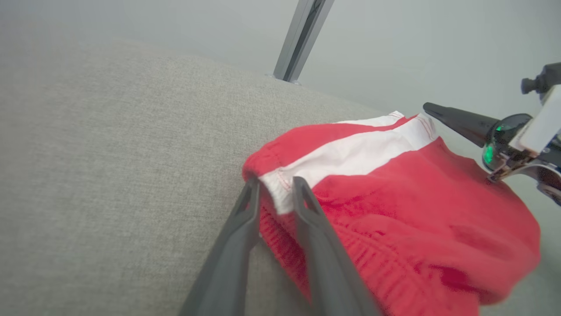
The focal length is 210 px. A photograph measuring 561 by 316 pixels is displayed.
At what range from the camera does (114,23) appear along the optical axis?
0.437 m

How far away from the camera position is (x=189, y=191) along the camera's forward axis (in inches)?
4.93

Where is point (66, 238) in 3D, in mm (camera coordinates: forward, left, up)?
(90, 94, -31)

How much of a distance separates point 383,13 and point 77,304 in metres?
0.640

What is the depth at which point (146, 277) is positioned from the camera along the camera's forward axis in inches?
3.65

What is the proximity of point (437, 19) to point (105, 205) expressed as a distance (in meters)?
0.690

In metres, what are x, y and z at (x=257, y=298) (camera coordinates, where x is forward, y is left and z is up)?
(0.103, 0.011, -0.063)

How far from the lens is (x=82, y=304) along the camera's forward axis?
0.079 meters

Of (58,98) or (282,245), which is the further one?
(58,98)

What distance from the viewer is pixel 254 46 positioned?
1.637 feet

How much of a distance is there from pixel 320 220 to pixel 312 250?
13 millimetres

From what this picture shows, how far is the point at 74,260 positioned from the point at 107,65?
0.164 m

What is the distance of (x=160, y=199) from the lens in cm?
11.6

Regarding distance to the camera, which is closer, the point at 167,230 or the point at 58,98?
the point at 167,230

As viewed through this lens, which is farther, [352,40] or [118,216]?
[352,40]

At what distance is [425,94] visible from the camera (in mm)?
625

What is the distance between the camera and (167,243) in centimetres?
10.4
